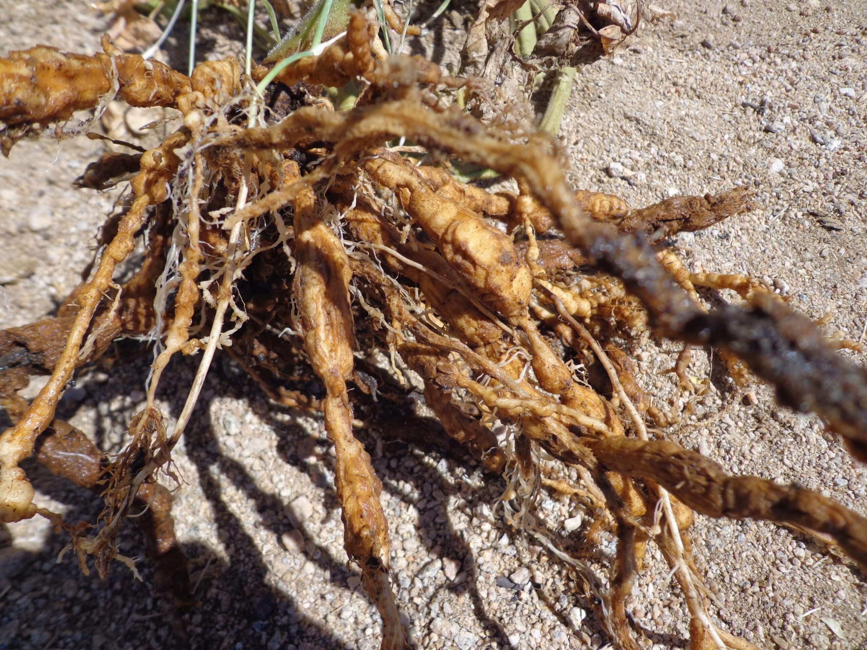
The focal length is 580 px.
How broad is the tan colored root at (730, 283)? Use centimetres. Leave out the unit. 0.5
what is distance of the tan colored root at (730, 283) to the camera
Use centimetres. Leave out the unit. 17.8
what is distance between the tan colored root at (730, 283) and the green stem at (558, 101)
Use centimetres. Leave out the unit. 9.2
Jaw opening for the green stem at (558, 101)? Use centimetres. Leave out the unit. 0.7
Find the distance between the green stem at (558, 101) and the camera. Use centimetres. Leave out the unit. 21.7
